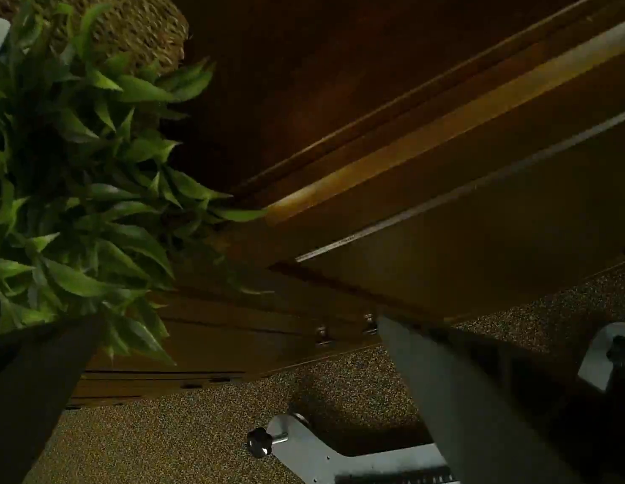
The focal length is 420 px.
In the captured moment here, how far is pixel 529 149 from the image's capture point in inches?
8.52

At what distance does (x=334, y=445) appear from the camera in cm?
93.7

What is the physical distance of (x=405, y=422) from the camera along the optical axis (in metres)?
0.881

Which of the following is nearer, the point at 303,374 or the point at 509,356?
the point at 509,356

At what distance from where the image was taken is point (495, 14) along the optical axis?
16.8 centimetres

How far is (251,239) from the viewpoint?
0.768 ft

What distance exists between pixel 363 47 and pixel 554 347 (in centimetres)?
76.7

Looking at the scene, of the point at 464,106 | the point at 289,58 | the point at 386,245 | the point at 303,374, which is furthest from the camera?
the point at 303,374

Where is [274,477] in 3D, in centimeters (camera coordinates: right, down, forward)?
(-8.2, 57.5, 98.7)

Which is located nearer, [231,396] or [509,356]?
[509,356]

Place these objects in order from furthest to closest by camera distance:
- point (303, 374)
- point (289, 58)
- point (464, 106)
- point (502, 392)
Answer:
1. point (303, 374)
2. point (289, 58)
3. point (464, 106)
4. point (502, 392)

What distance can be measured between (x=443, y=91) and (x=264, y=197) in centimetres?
10.1

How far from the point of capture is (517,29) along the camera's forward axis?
0.534 feet

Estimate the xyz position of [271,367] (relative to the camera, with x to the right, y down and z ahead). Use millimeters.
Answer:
(-79, 259, 847)

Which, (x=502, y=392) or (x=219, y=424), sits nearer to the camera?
(x=502, y=392)

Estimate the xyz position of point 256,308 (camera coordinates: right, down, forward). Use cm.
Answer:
(-4.9, 6.2, 37.9)

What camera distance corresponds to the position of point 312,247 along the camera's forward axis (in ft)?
0.884

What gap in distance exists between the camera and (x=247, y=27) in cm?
24.5

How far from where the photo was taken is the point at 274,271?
0.297 metres

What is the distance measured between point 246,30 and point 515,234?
27.1 centimetres

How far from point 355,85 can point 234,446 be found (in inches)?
42.65

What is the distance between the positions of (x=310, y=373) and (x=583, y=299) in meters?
0.594

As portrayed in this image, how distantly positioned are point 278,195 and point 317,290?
6.64 inches
